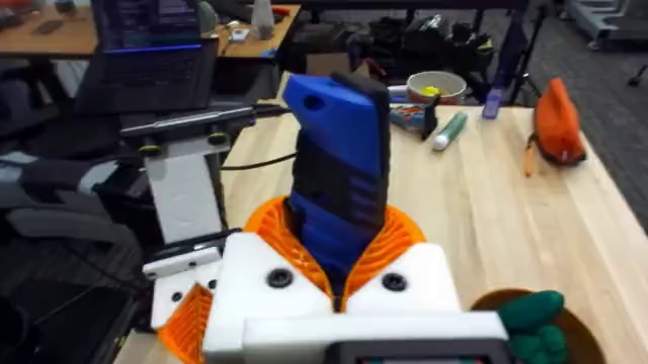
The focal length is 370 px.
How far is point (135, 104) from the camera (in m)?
1.009
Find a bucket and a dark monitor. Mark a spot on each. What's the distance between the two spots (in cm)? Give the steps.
Bucket: pixel (441, 80), depth ~ 102.7 cm
Dark monitor: pixel (140, 24), depth ~ 109.0 cm
Offset in the image plane ~ 88.7 cm
Depth offset = 109.0 - 102.7 = 6.3 cm
Total distance = sqrt(offset in the image plane**2 + depth offset**2) = sqrt(88.7**2 + 6.3**2) = 88.9 cm
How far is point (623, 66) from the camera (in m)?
2.988
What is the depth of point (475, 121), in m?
0.872
